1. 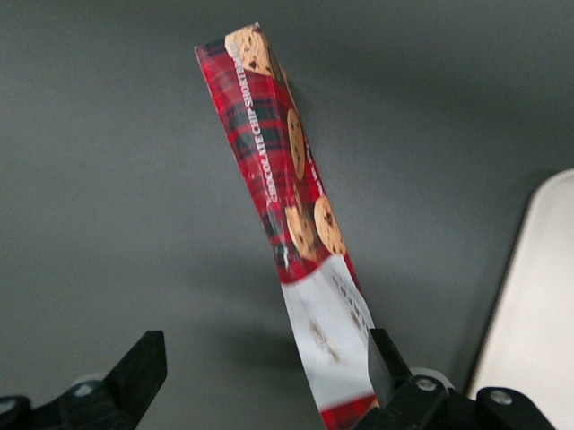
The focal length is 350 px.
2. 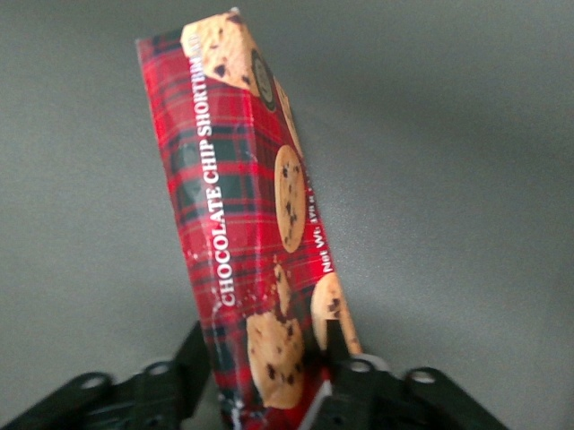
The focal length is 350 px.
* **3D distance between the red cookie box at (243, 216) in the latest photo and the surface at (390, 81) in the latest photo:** 5.8 inches
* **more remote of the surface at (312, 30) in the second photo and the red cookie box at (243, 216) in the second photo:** The surface at (312, 30) in the second photo
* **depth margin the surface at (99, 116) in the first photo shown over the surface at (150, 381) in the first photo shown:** 6.4 inches
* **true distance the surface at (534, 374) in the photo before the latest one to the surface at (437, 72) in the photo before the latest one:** 9.6 inches
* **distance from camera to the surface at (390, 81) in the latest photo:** 8.2 inches
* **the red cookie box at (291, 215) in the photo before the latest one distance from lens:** 7.6 inches
